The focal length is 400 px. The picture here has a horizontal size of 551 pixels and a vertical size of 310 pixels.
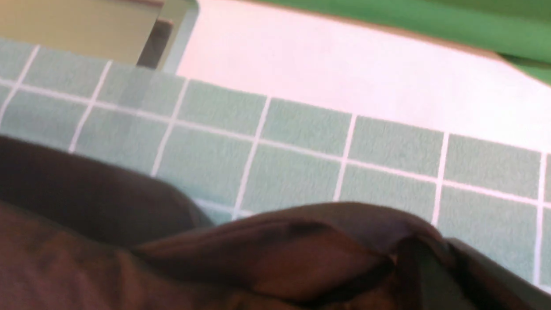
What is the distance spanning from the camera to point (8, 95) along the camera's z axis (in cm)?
23.3

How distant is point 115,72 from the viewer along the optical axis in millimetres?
225

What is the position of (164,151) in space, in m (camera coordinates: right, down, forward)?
(-0.057, -0.002, 0.207)

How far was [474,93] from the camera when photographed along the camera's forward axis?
190 millimetres

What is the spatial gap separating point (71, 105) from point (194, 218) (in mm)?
100

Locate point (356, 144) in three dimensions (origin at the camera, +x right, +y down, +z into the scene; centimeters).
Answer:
(3.9, -0.5, 19.1)

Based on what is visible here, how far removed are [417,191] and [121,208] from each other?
13.6 cm

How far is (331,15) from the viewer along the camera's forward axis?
0.708 feet

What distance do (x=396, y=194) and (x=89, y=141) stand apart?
159mm

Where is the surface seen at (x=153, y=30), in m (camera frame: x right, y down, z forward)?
(-0.068, -0.070, 0.228)

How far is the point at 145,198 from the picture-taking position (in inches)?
7.51

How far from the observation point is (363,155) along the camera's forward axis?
7.44 inches

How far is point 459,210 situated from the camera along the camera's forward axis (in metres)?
0.175

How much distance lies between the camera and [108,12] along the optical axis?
0.238 m

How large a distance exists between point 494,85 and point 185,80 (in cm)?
15.4

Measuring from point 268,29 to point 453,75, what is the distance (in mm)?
97

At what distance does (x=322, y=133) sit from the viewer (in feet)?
0.642

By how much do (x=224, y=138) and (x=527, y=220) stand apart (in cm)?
14.2
